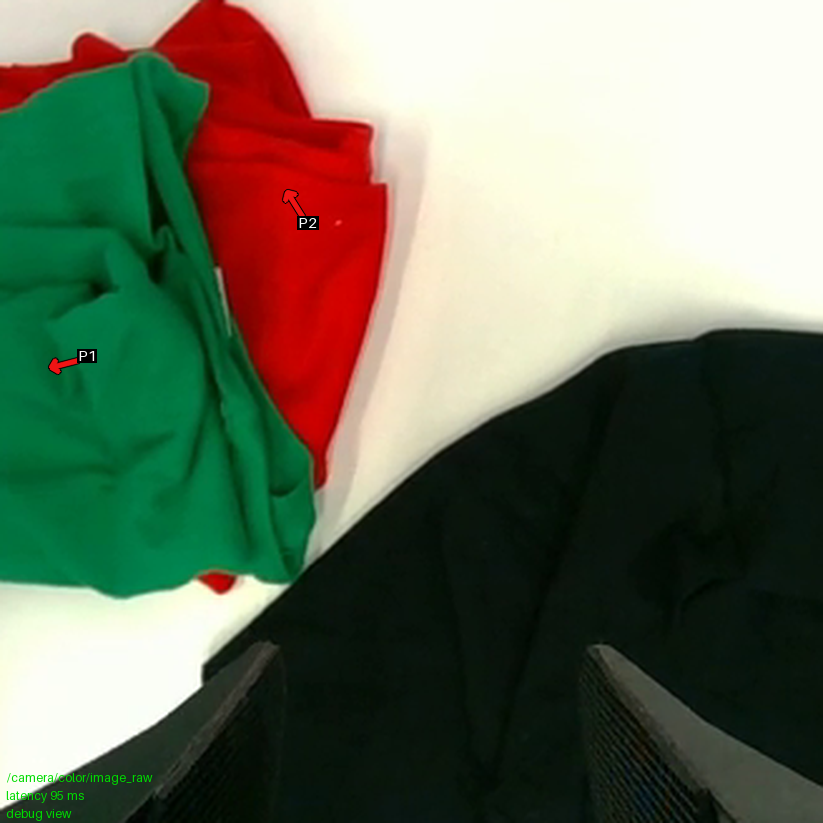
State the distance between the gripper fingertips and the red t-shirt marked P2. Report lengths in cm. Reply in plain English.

The gap between the jaw tips and the red t-shirt marked P2 is about 30.7 centimetres.

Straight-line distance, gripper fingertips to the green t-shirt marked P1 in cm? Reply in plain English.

The gap from the gripper tips to the green t-shirt marked P1 is around 32.7 centimetres.

